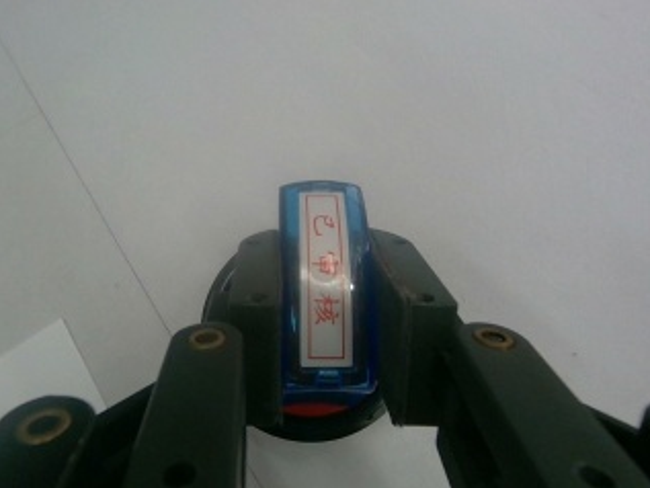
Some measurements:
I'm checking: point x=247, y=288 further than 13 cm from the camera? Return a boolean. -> False
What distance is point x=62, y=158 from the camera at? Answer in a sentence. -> Point x=62, y=158 sits about 17.8 cm away.
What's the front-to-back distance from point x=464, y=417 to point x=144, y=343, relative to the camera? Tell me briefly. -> Approximately 8.1 cm.
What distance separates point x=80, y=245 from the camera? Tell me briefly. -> Roughly 16.4 cm.
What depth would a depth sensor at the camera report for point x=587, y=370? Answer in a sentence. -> It's roughly 15.3 cm from the lens.
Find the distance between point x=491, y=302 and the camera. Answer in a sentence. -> Point x=491, y=302 sits about 16.0 cm away.
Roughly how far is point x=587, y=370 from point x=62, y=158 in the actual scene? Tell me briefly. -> Around 21.2 cm.
